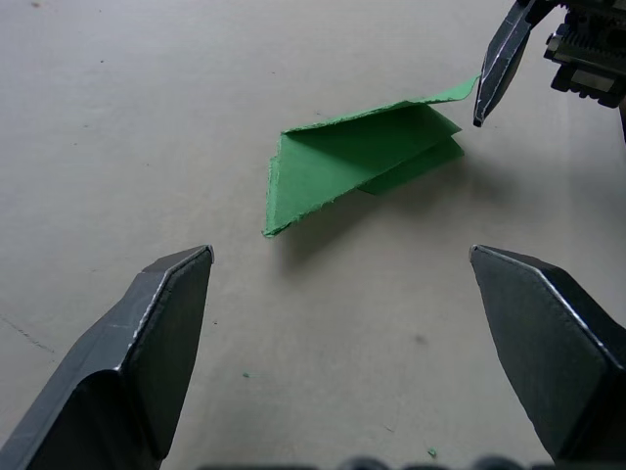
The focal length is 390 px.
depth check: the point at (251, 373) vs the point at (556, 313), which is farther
The point at (251, 373).
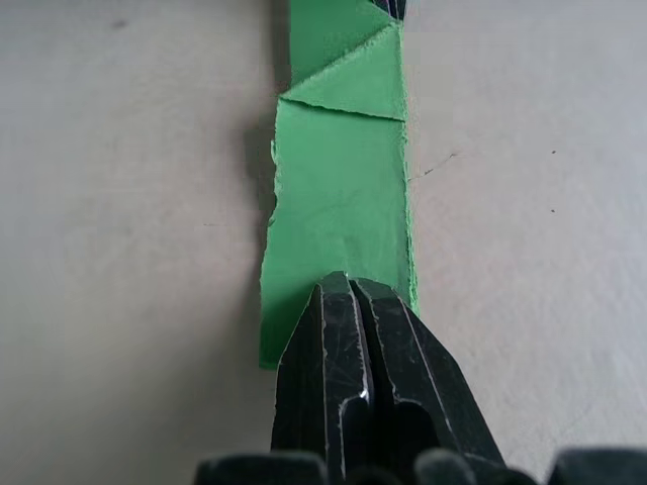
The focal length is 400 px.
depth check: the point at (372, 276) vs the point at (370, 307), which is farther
The point at (372, 276).
